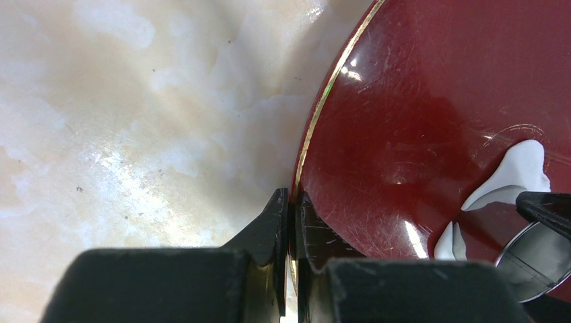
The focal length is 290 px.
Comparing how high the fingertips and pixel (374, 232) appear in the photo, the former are higher.
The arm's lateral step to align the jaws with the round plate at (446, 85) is 8.1 cm right.
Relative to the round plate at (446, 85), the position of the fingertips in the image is lower.
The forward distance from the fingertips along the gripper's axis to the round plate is 4.5 cm.
